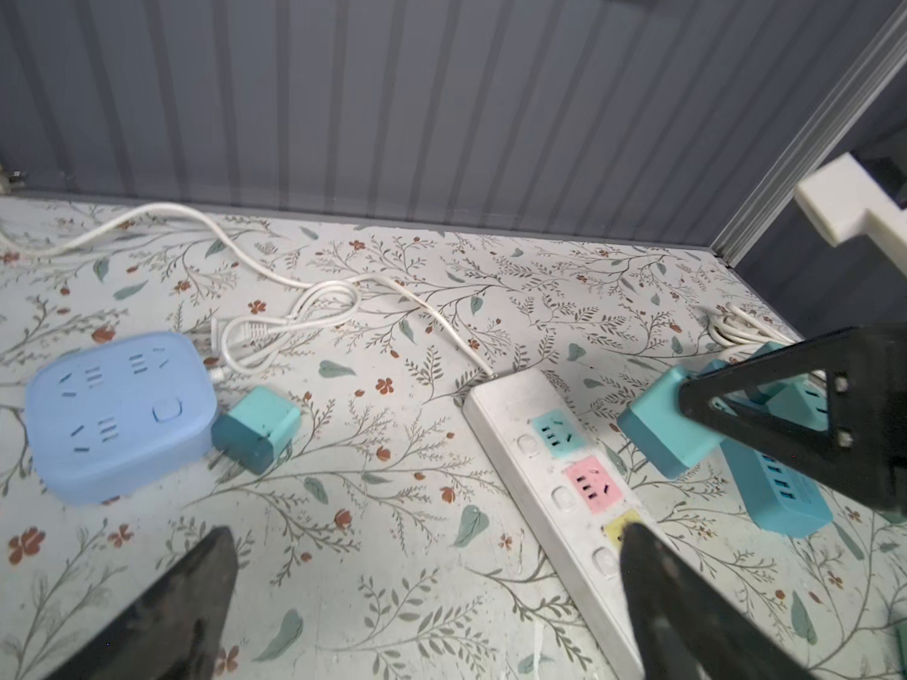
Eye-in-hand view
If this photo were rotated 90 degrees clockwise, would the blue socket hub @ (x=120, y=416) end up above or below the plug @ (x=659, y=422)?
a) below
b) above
b
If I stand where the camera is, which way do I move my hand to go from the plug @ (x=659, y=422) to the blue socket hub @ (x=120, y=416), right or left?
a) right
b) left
b
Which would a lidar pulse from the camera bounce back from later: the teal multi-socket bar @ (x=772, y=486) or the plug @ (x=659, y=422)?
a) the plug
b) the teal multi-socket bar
b
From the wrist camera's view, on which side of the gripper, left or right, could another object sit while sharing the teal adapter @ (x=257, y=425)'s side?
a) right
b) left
b
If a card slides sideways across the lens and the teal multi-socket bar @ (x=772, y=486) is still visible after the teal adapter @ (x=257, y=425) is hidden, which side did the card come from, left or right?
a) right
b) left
b
